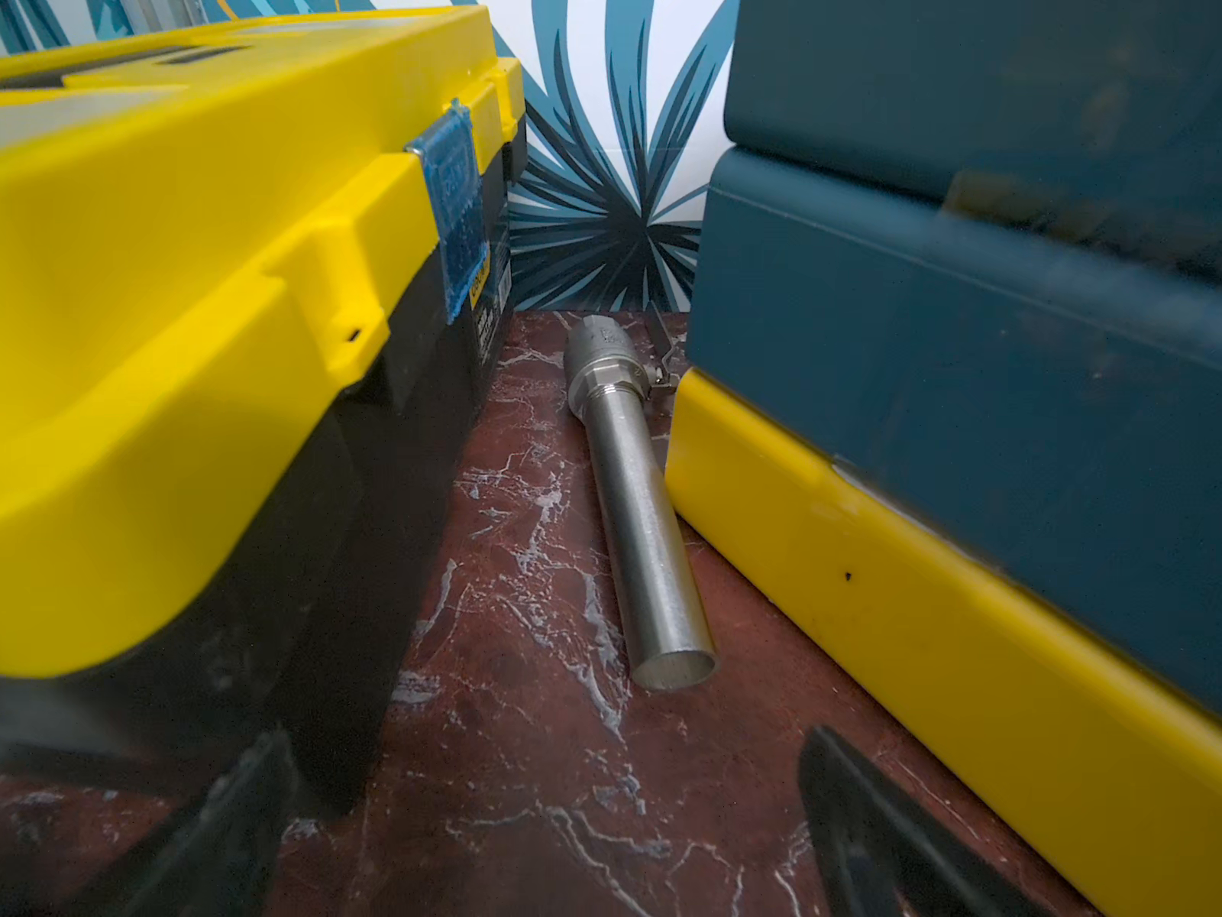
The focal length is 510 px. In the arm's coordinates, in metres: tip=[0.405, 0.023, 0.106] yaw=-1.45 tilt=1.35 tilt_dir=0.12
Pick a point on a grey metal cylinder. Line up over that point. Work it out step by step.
Grey metal cylinder: pixel (668, 635)
Where the gripper would land: (544, 889)
Error right in the picture ~ 0.046 m
Error up in the picture ~ 0.062 m
Picture right, in the arm's axes = (cos(yaw), sin(yaw)) = (cos(-1.45), sin(-1.45)) = (0.121, -0.993)
Picture up, in the arm's axes = (-sin(yaw), cos(yaw)) = (0.993, 0.121)
Move = error right * picture right + error up * picture up = 0.046 * (0.121, -0.993) + 0.062 * (0.993, 0.121) = (0.067, -0.038) m
New position = tip + move = (0.405, 0.023) + (0.067, -0.038) = (0.472, -0.015) m
Length of the move = sqrt(0.067**2 + (-0.038)**2) = 0.077 m
Lined up before the move (within 0.02 m)? 0.077 >= 0.02, so no
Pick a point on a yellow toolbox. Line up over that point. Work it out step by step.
Yellow toolbox: pixel (154, 354)
Where the gripper would land: (544, 889)
Error right in the picture ~ -0.057 m
Error up in the picture ~ 0.027 m
Picture right, in the arm's axes = (cos(yaw), sin(yaw)) = (cos(-1.45), sin(-1.45)) = (0.121, -0.993)
Picture up, in the arm's axes = (-sin(yaw), cos(yaw)) = (0.993, 0.121)
Move = error right * picture right + error up * picture up = -0.057 * (0.121, -0.993) + 0.027 * (0.993, 0.121) = (0.020, 0.060) m
New position = tip + move = (0.405, 0.023) + (0.020, 0.060) = (0.425, 0.083) m
Length of the move = sqrt(0.020**2 + 0.060**2) = 0.063 m
Lined up before the move (within 0.02 m)? 0.063 >= 0.02, so no
